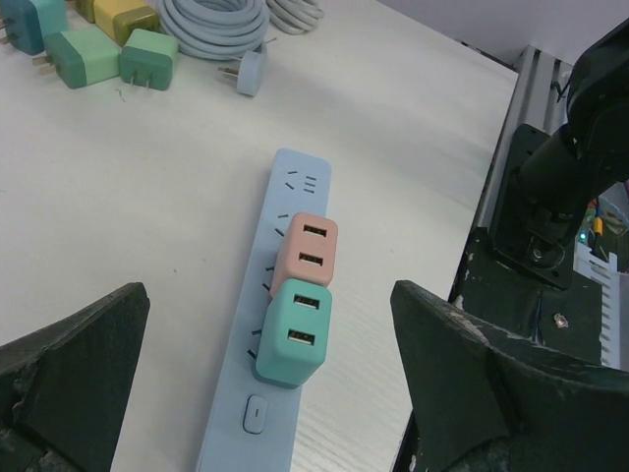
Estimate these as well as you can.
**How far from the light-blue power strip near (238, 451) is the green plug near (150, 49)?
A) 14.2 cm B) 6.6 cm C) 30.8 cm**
C

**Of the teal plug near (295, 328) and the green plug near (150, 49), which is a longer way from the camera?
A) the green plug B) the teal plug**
A

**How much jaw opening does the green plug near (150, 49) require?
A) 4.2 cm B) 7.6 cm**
A

